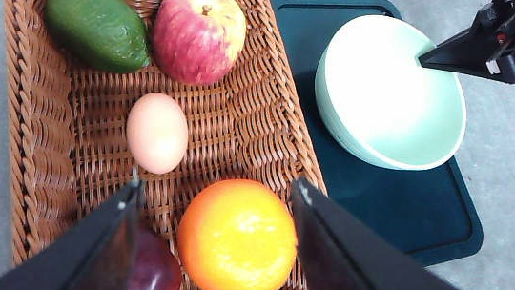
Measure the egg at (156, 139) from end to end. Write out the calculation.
Real size ≈ 5.7 cm
Opposite edges: (156, 93), (156, 173)
Size in pixels = 173 − 93 = 80 px
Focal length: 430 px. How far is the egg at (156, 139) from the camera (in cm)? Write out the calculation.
Depth = focal length × real size ÷ size in pixels = 430 × 5.7 ÷ 80 = 30.6 cm
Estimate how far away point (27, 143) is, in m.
0.255
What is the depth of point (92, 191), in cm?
30.6
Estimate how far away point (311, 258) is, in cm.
10.7
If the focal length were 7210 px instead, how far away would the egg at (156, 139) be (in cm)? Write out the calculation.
Depth = focal length × real size ÷ size in pixels = 7210 × 5.7 ÷ 80 = 513.7 cm
